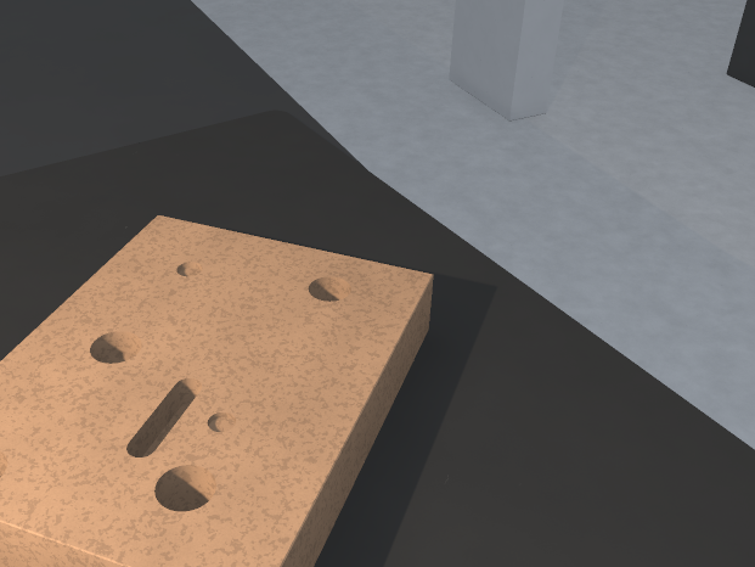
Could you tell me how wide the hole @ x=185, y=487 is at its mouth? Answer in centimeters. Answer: 2
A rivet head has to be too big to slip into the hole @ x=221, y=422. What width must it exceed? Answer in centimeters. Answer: 1
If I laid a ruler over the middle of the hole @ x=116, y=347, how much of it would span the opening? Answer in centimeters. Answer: 2
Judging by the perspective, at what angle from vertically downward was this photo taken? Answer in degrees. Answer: 55
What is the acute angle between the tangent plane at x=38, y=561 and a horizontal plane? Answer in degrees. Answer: 90
